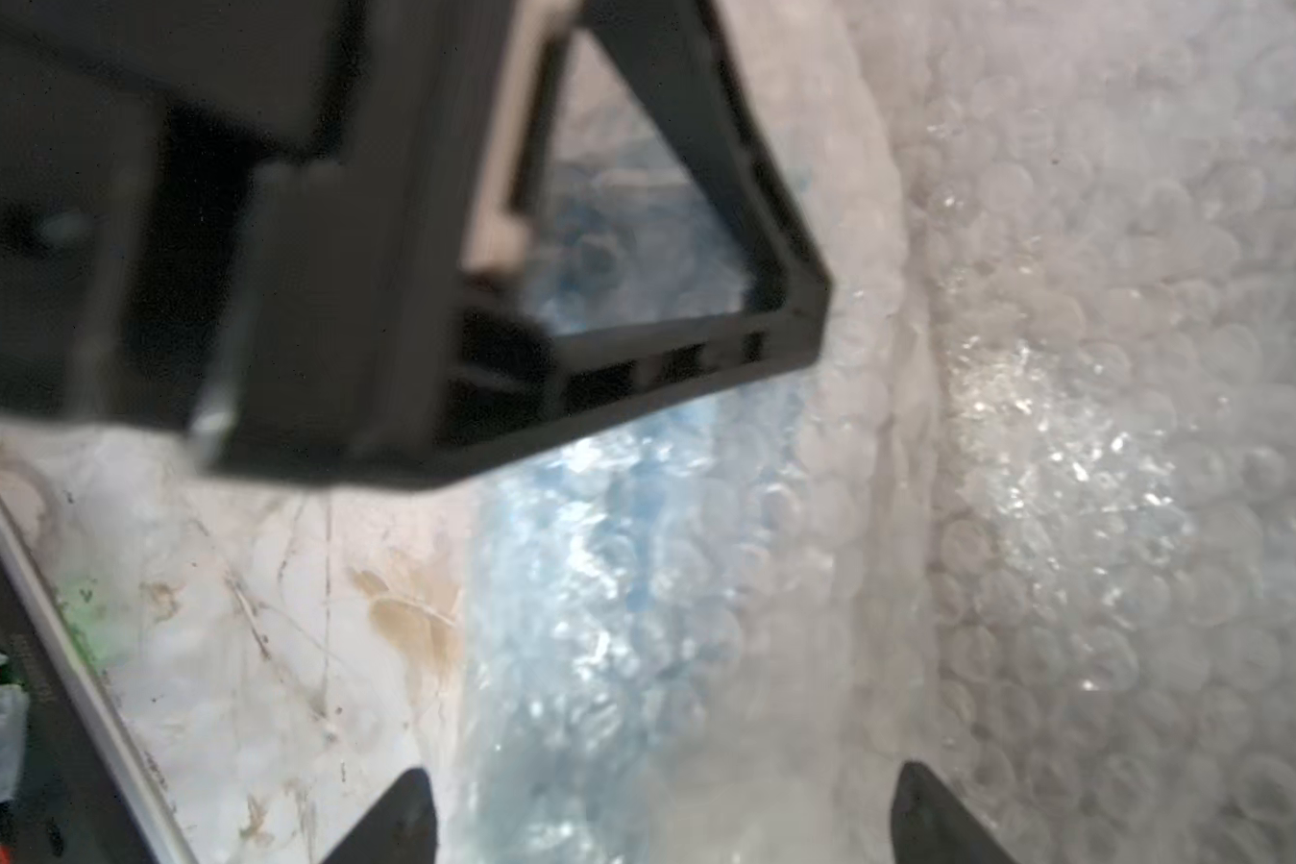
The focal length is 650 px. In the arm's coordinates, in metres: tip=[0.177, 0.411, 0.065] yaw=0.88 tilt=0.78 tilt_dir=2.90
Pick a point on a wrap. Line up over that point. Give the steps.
Wrap: pixel (1154, 457)
Spot straight below the gripper: (757, 739)
Error right in the image ≈ 0.076 m
Error up in the image ≈ 0.051 m
Image right, in the arm's axes = (cos(yaw), sin(yaw)) = (cos(0.88), sin(0.88)) = (0.637, 0.771)
Image up, in the arm's axes = (-sin(yaw), cos(yaw)) = (-0.771, 0.637)
Move = error right × image right + error up × image up = 0.076 × (0.637, 0.771) + 0.051 × (-0.771, 0.637) = (0.009, 0.091) m
Goal = tip + move = (0.177, 0.411) + (0.009, 0.091) = (0.186, 0.502) m
Length of the move = √(0.009² + 0.091²) = 0.091 m
Lined up before the move (within 0.02 m)? 0.091 ≥ 0.02, so no
